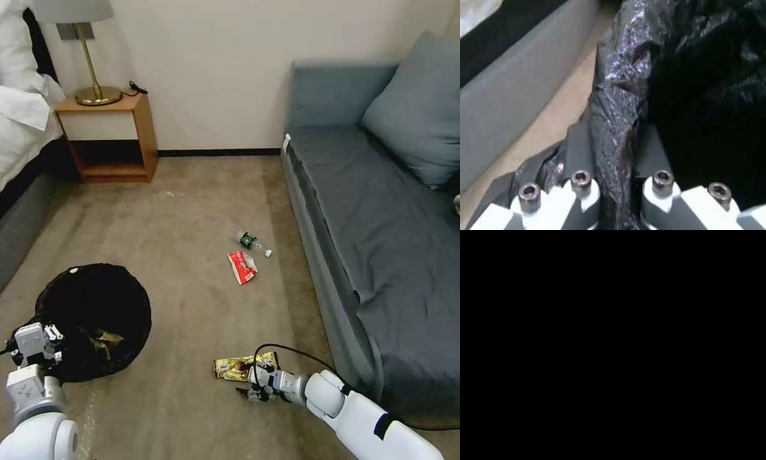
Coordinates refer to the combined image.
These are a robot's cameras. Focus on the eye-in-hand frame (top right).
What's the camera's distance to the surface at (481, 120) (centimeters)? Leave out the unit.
61.5
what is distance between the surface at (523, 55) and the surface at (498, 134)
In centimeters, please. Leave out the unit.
18.4
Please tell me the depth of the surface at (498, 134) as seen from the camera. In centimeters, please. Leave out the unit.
67.1
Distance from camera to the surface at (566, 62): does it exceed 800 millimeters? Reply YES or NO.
YES.
